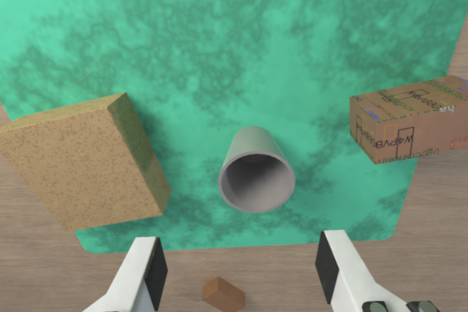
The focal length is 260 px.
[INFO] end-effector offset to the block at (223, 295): left 0.025m, down 0.317m, forward 0.177m
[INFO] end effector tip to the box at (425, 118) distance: 0.203m
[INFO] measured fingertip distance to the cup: 0.190m
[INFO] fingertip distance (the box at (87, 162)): 0.220m
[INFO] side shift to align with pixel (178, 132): left 0.068m
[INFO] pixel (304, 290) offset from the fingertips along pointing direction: 0.200m
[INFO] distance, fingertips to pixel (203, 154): 0.210m
